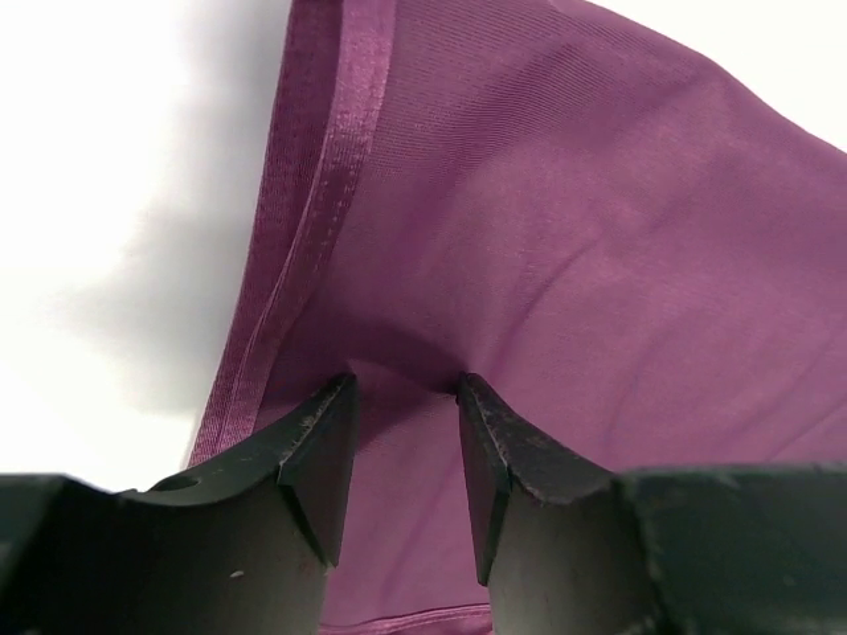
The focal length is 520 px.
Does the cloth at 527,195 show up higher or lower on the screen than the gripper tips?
Higher
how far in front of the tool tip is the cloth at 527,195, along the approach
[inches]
Roughly 1.1 in
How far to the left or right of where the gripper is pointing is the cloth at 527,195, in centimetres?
Right 3.2 cm
